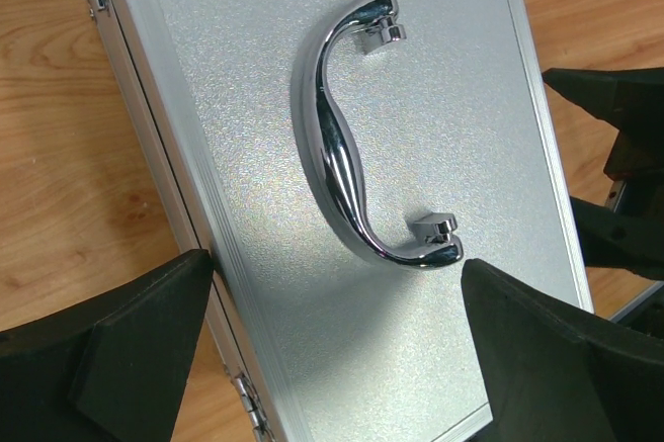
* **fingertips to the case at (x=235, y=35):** 8.1 centimetres
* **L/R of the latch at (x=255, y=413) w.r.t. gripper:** left
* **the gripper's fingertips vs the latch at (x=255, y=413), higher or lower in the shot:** higher
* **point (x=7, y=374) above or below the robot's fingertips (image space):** below
